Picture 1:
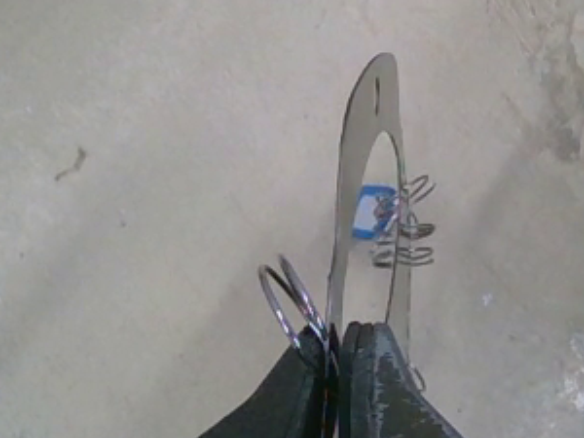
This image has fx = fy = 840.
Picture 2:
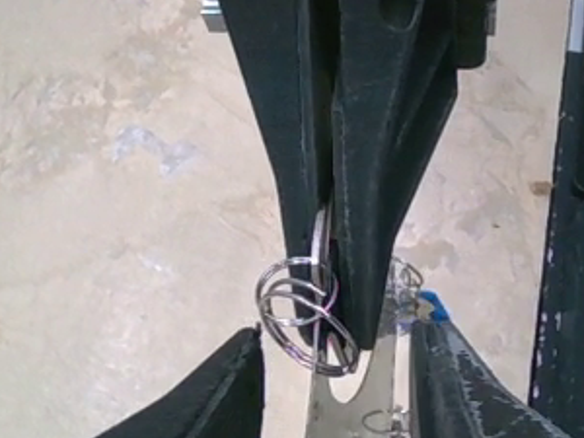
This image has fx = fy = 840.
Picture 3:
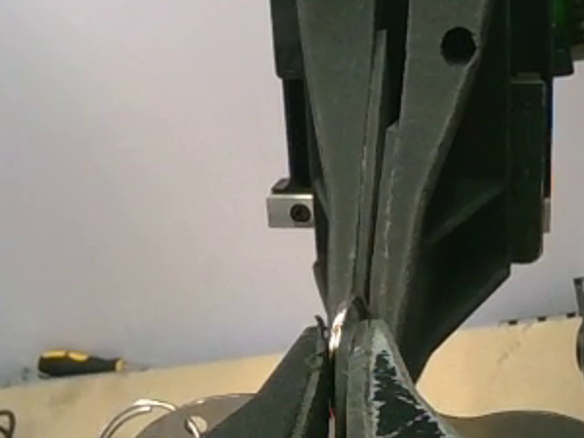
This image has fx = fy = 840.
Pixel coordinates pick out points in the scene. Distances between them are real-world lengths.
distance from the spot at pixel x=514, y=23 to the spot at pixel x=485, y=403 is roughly 552 mm
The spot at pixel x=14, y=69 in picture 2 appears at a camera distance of 624 mm.
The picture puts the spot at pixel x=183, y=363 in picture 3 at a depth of 1001 mm.
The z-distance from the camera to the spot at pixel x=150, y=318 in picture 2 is 502 mm.
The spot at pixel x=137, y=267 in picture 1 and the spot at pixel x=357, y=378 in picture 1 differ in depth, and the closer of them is the spot at pixel x=357, y=378 in picture 1.
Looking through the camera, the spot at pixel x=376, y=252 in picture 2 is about 184 mm away.
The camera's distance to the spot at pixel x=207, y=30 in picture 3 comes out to 824 mm.
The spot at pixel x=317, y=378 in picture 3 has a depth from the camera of 113 mm.
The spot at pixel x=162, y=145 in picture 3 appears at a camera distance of 889 mm.
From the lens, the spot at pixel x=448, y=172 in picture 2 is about 541 mm away.
